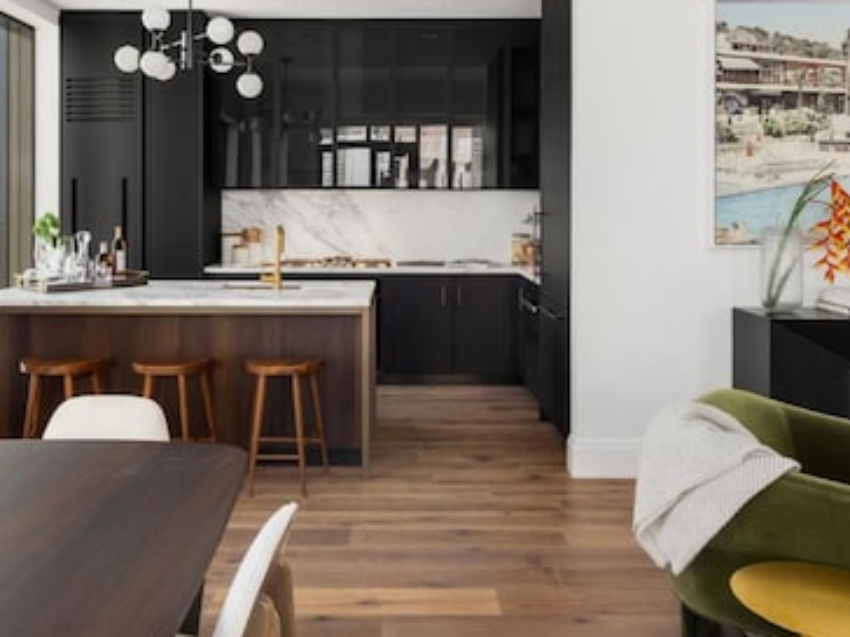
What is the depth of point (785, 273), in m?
4.035
